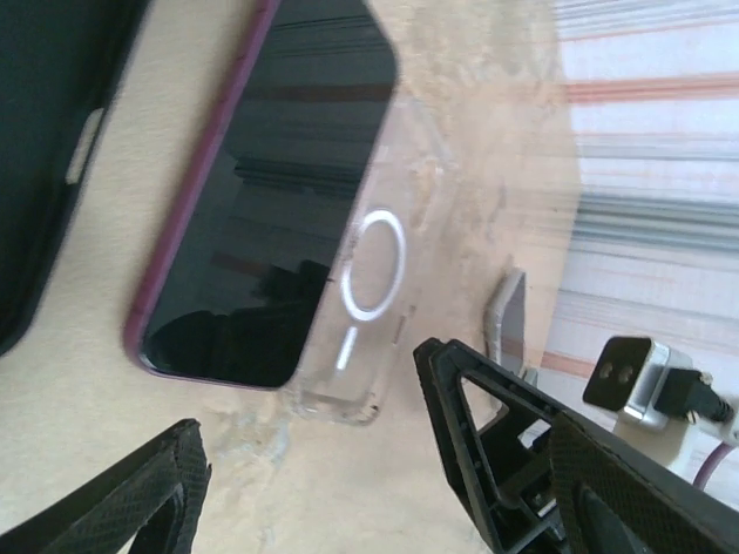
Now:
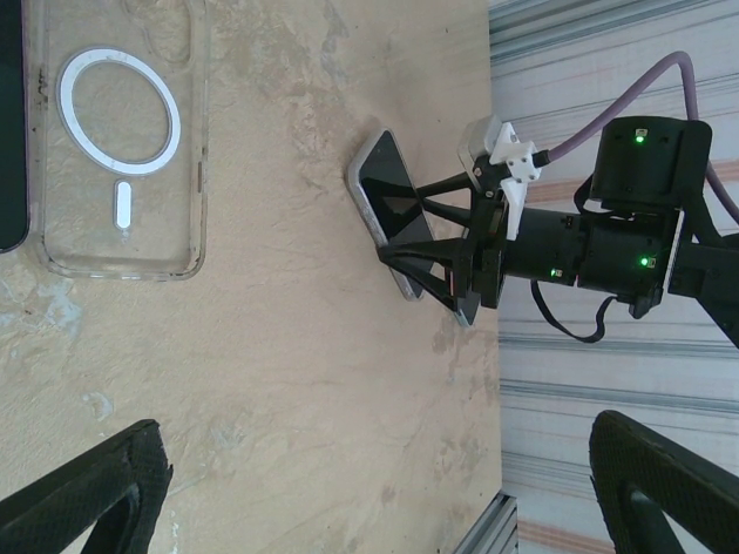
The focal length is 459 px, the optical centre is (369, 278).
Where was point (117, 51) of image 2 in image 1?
[390, 212]
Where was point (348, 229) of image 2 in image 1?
hidden
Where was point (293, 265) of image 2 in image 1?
[416, 413]
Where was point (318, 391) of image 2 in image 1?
[391, 540]
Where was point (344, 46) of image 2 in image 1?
[501, 218]
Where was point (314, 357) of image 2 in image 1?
[400, 504]
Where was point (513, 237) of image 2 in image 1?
hidden
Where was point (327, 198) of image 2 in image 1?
hidden
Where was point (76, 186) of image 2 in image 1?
[327, 327]
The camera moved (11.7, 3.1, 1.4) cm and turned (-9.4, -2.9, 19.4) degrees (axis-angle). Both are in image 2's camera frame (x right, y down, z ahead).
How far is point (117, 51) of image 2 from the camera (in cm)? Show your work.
In image 1: (390, 212)
Lens distortion: small
With the camera's turn undone = (390, 212) rotated by (9.4, 2.9, -19.4) degrees = (377, 126)
Parallax in x = 377 − 117 = 260 px
Pixels from centre = 377 − 369 = 8 px
Depth = (focal length × move right − pixels from centre × move ahead) ÷ parallax = (459 × 11.7 − 8 × 1.4) ÷ 260 = (5370.3 − 11.2) ÷ 260 = 5359.1 ÷ 260 = 20.6 cm
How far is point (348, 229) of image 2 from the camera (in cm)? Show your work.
In image 1: hidden, so can't triangulate
Depth by eye ≈ 35.6 cm
